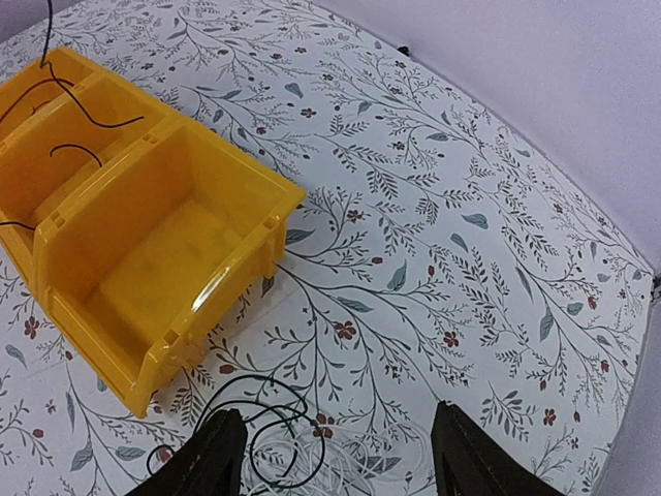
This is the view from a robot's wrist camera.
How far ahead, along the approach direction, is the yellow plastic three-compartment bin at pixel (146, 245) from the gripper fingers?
7.0 in.
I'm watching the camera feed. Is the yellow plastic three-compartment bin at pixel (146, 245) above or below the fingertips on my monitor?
Above.
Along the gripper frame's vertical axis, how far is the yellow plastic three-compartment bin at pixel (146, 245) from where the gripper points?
Down: 1.0 in.
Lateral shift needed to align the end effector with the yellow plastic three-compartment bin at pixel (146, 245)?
Left: 6.1 in.
